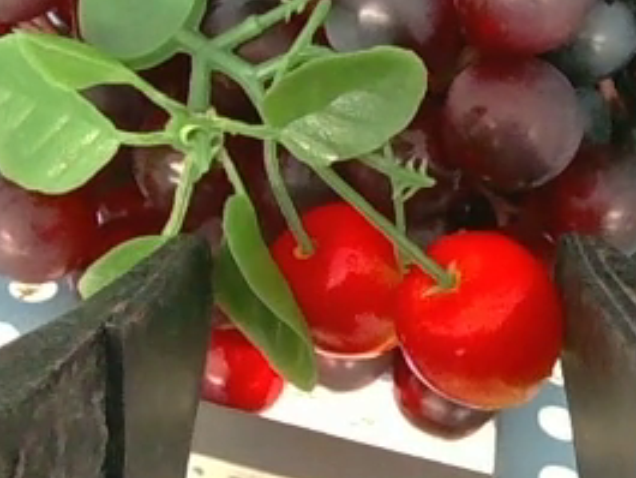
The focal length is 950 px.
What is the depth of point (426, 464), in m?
0.159
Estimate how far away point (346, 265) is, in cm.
13.7
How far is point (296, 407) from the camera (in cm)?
16.5
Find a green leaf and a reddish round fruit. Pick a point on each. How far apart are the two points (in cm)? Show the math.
Green leaf: pixel (344, 104), depth ≈ 12.7 cm
Reddish round fruit: pixel (478, 339), depth ≈ 12.8 cm
Offset across the image ≈ 3.7 cm
Depth offset = 12.8 - 12.7 = 0.1 cm
Straight-line distance = √(offset across the image² + depth offset²) = √(3.7² + 0.1²) = 3.7 cm
